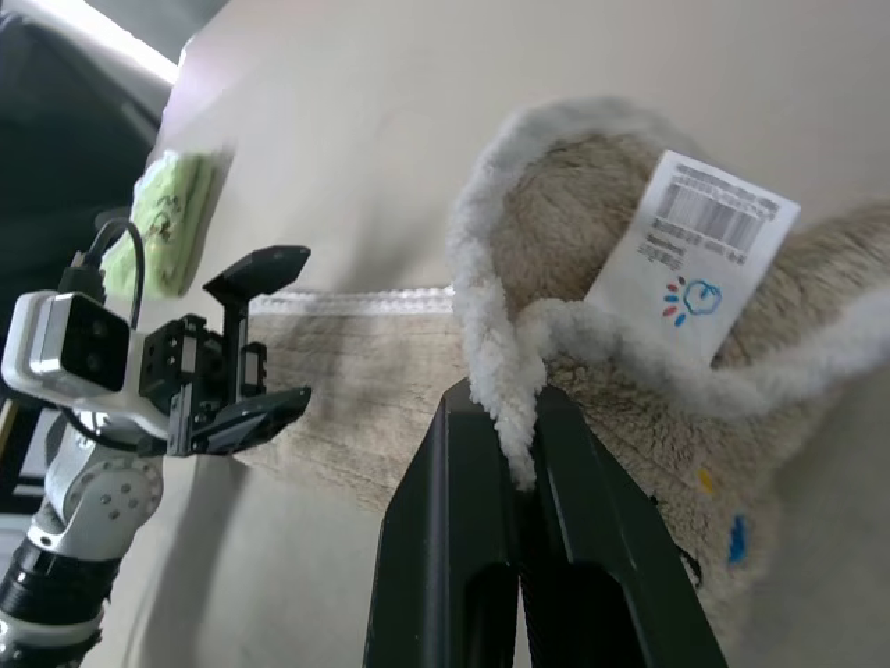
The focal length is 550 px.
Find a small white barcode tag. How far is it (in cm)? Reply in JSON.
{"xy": [693, 256], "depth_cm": 11.5}
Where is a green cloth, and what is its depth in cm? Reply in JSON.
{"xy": [171, 191], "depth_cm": 52.2}
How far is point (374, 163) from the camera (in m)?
0.336
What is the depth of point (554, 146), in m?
0.122
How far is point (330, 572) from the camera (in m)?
0.263
